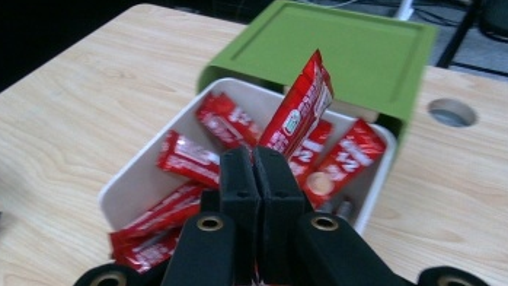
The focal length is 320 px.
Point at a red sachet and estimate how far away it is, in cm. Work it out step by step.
Pixel: (358, 149)
Edge pixels: (329, 154), (352, 177)
Size in pixels = √((352 - 329)² + (177 - 154)²) = 33 px
Actual size ≈ 2.0 cm
Depth = focal length × actual size / size in pixels = 320 × 2.0 / 33 = 19.4 cm
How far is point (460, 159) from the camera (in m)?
0.317
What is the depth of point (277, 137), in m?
0.146
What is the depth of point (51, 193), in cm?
33.1
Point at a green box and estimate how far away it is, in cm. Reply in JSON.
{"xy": [373, 47], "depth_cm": 23.9}
